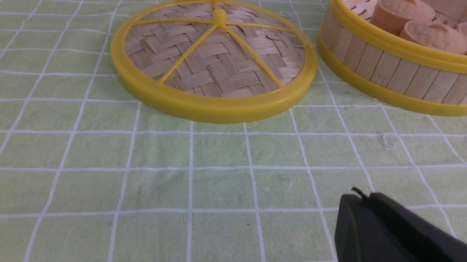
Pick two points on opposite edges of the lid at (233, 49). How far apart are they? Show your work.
Physical size ~ 18.8 cm
Edges: (126, 49), (304, 49)
Apparent size = 304 - 126 = 178 px
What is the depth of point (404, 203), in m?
0.26
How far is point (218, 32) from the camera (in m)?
0.33
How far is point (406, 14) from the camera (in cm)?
35.1
